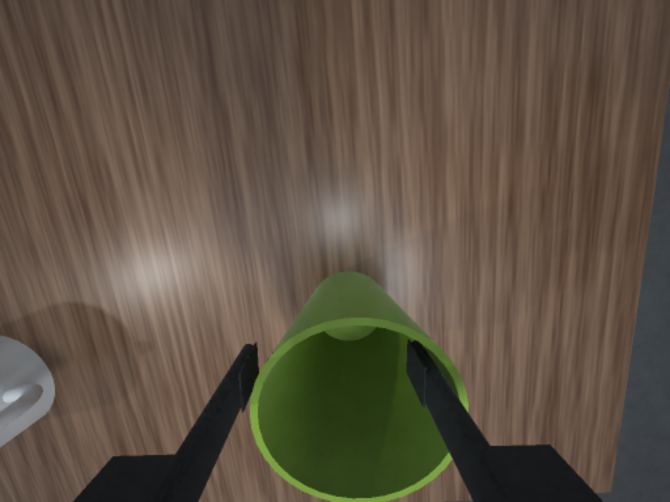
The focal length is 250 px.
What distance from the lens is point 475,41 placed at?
161mm

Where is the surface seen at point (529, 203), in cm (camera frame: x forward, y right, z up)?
(18.0, 13.7, 3.4)

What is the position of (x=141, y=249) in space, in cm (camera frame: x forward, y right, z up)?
(19.1, -14.5, 0.1)

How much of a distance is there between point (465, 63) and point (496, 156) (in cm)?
6.3

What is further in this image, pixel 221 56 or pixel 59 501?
pixel 59 501

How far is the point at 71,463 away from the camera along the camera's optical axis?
23.1cm

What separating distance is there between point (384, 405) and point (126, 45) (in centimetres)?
27.2

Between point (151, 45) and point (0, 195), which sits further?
point (0, 195)

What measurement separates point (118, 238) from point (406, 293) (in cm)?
22.0

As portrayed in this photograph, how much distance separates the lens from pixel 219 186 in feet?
0.594

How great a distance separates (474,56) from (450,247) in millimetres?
124

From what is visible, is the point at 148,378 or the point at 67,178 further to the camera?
the point at 148,378

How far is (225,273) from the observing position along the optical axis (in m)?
0.194

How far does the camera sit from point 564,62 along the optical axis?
0.533 feet

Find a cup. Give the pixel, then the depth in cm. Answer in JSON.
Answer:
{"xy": [350, 398], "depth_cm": 14.9}

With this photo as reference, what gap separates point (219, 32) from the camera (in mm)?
162

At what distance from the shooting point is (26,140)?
177mm

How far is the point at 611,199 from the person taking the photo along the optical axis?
17.9cm
